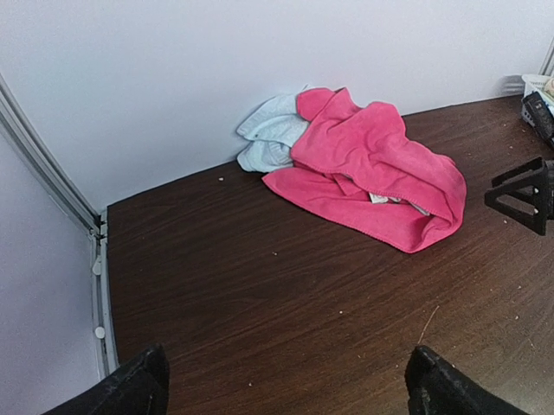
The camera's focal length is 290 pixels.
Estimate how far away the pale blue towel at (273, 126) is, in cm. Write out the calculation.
Actual size ≈ 10.8 cm
Edges: (273, 98), (273, 170)
Apparent size = 170 − 98 = 72 px
Distance from the camera = focal length × actual size ÷ apparent size = 290 × 10.8 ÷ 72 = 43.5 cm
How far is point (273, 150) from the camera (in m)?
0.419
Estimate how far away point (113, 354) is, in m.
0.298
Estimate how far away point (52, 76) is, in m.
0.251
